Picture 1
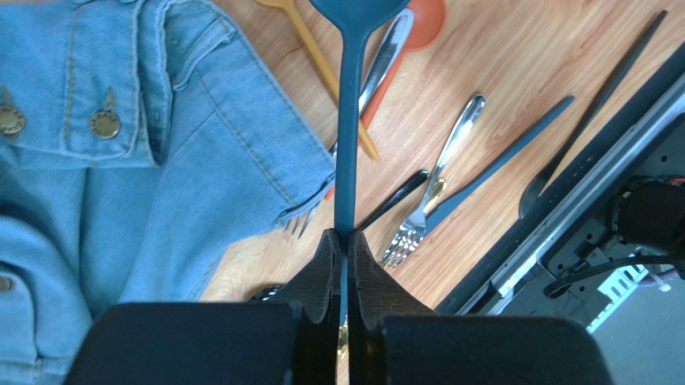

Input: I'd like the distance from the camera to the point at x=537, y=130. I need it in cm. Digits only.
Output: 30.4
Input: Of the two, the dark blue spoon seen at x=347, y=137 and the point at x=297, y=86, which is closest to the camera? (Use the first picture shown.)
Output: dark blue spoon seen at x=347, y=137
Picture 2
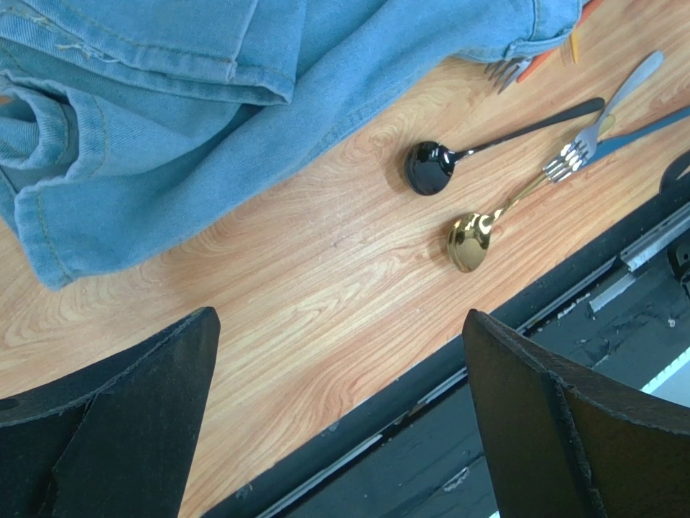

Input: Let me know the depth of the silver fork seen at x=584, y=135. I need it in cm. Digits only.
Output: 38.7
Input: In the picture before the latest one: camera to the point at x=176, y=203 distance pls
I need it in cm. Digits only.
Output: 23.5
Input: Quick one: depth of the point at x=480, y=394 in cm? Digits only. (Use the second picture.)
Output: 12.9
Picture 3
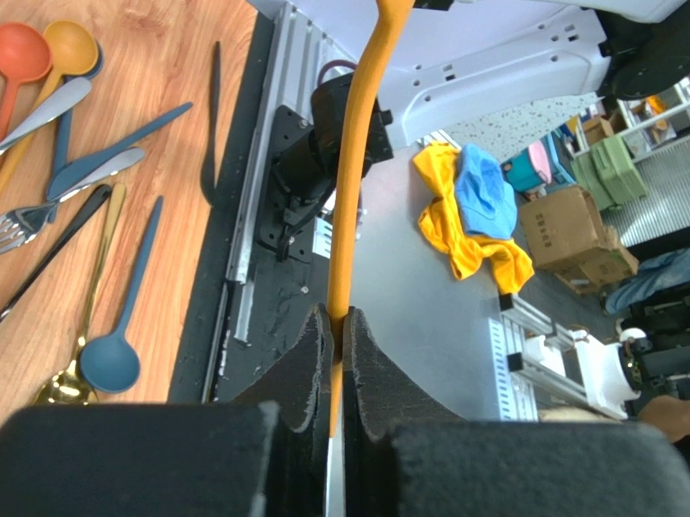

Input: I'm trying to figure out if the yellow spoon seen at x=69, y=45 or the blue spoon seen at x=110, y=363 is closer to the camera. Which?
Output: blue spoon
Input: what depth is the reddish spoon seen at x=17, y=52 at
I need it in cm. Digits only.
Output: 35.0
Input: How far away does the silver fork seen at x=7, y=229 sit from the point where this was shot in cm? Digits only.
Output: 31.3
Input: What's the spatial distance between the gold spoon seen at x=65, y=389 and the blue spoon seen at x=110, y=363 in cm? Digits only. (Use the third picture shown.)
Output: 3.3
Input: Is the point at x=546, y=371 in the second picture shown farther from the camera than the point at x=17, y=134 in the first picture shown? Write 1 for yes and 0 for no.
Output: 0
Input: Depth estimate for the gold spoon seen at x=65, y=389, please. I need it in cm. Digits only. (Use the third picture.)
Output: 29.5
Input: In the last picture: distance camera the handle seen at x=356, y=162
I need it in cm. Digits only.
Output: 11.9
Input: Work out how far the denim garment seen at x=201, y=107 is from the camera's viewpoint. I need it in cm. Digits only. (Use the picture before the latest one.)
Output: 28.0
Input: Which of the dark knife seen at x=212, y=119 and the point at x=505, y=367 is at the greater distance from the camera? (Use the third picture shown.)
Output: point at x=505, y=367
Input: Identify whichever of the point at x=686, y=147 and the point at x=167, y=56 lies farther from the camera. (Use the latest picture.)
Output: point at x=686, y=147
